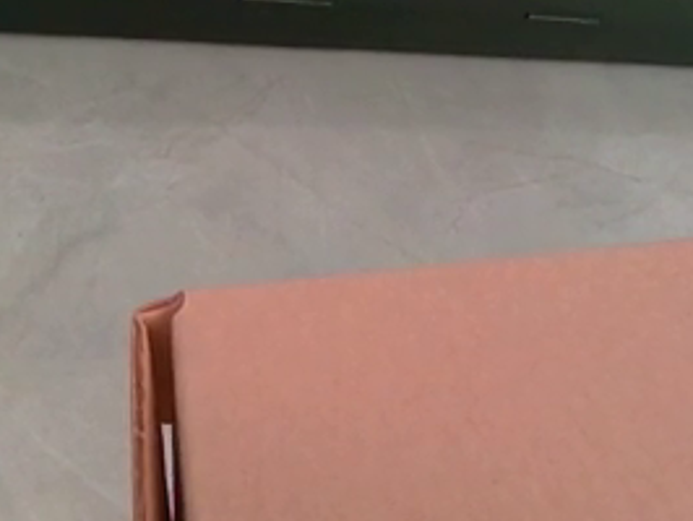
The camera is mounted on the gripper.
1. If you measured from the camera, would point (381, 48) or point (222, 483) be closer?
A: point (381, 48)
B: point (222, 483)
B
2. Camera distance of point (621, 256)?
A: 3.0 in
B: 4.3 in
A
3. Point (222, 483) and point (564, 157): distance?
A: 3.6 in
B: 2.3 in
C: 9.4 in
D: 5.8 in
C
